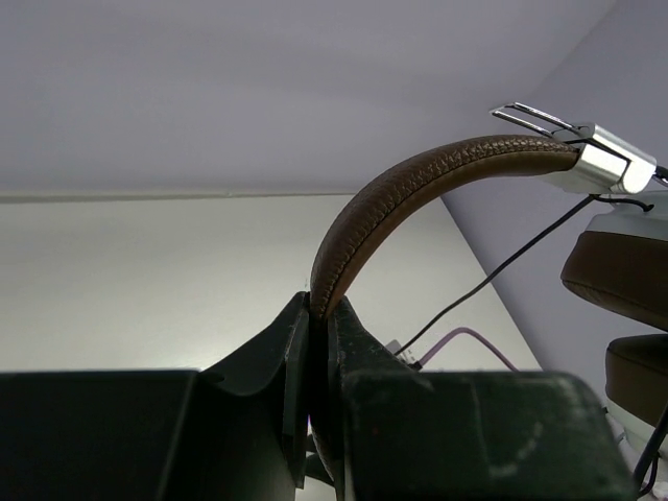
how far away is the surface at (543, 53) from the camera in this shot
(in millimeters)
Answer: Close to 727 mm.
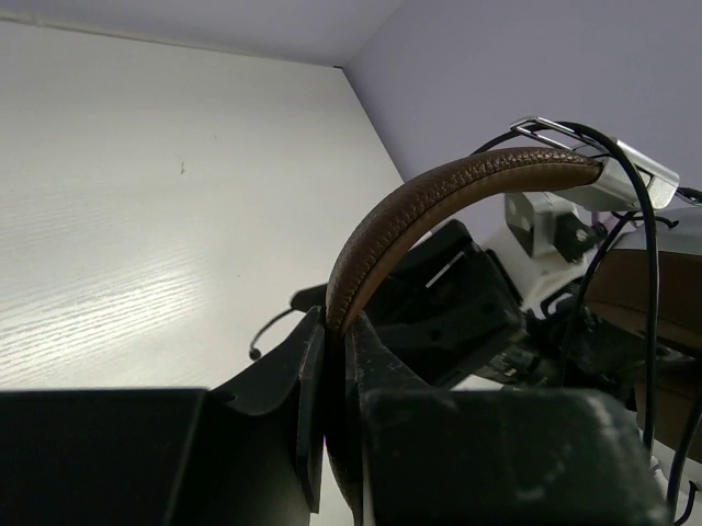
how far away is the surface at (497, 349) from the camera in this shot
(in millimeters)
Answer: Close to 246 mm.
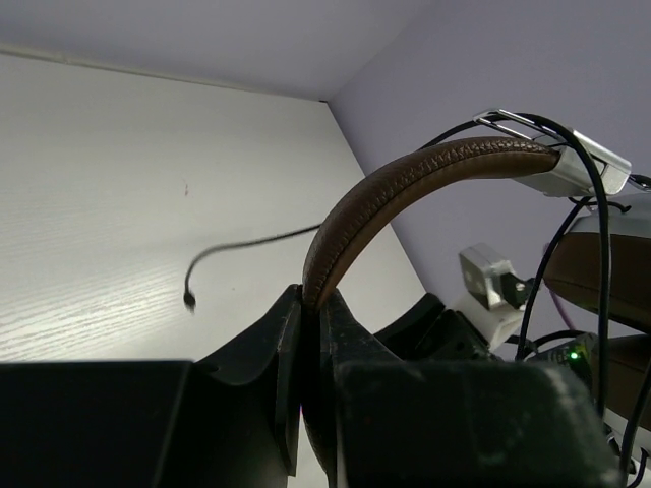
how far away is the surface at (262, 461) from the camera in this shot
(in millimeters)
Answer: Close to 67 mm.
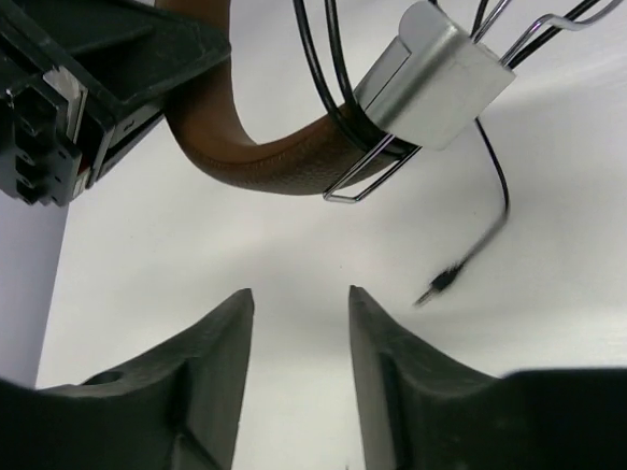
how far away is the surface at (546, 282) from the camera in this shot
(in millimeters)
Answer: Close to 220 mm.
